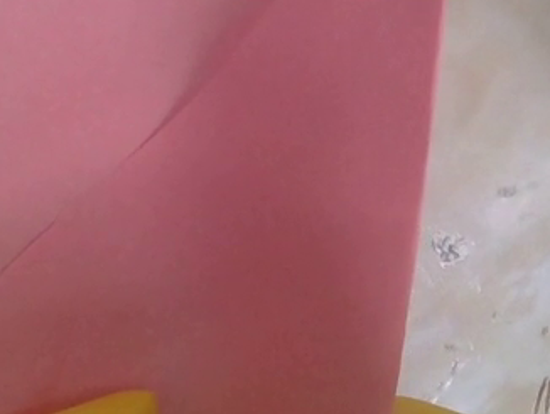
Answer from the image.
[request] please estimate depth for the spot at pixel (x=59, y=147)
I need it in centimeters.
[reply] Around 9.1 cm.
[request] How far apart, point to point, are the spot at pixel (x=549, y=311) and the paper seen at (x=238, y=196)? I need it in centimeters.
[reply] Around 7.0 cm.
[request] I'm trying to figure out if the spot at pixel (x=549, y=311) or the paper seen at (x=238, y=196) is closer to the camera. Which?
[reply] The paper seen at (x=238, y=196).
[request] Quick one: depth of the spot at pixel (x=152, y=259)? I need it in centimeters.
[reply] Around 9.4 cm.
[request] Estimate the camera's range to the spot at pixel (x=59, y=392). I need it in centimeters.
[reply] Around 9.1 cm.
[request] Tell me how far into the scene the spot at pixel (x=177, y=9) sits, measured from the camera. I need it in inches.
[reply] Around 3.8 in.
